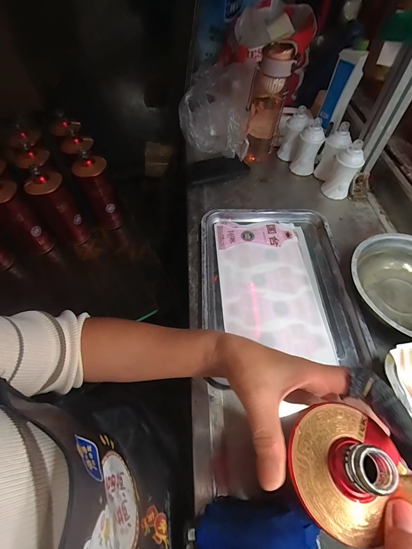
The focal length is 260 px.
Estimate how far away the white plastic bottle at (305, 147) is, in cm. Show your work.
Endpoints: (319, 118), (298, 175)
Real span ≈ 14.3 cm
Apparent span = sqrt((319 - 298)^2 + (175 - 118)^2) = 61 px
Distance from the camera = focal length * real span / apparent span = 260 * 14.3 / 61 = 61.0 cm
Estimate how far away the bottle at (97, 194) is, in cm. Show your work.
Endpoints: (80, 151), (120, 226)
Real span ≈ 21.9 cm
Apparent span = sqrt((120 - 80)^2 + (226 - 151)^2) = 85 px
Distance from the camera = focal length * real span / apparent span = 260 * 21.9 / 85 = 67.0 cm
